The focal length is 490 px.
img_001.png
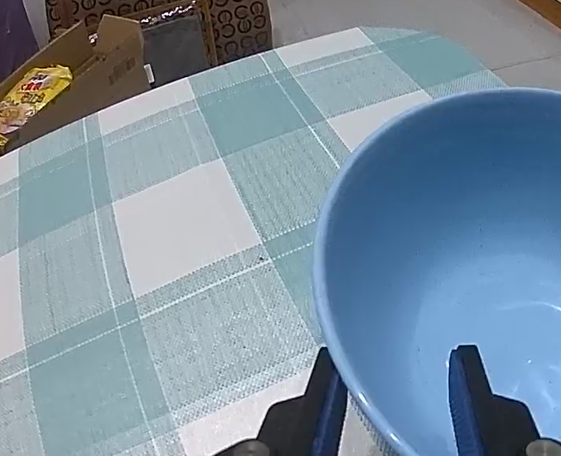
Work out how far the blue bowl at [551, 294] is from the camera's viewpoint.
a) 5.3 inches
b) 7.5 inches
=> b
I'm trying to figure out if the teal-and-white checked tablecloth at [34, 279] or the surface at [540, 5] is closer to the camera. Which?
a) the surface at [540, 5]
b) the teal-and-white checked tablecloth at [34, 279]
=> b
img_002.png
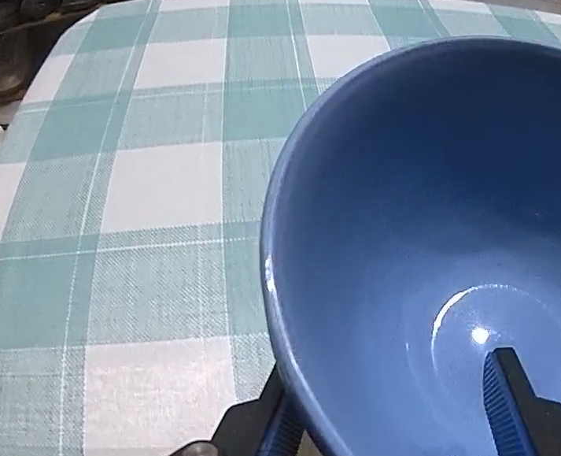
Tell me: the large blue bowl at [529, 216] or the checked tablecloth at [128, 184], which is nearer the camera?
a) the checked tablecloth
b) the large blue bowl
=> b
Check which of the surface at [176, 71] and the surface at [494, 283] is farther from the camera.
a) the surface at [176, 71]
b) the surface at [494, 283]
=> a
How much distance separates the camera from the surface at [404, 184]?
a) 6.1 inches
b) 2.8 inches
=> a
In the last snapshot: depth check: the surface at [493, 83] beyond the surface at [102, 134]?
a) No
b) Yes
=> a
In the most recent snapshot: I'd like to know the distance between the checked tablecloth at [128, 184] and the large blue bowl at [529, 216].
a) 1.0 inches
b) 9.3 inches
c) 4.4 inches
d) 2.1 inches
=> b
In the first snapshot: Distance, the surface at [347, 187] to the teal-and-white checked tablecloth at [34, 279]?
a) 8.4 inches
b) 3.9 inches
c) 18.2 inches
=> a
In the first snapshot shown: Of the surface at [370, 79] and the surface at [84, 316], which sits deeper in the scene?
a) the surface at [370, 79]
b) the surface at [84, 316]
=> a
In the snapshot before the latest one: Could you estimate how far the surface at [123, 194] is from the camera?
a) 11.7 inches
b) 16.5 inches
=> a
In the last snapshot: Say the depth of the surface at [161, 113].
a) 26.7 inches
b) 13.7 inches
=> b
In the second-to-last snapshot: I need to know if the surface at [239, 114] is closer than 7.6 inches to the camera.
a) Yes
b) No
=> b
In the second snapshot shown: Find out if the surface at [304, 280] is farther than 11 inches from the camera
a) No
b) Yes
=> a
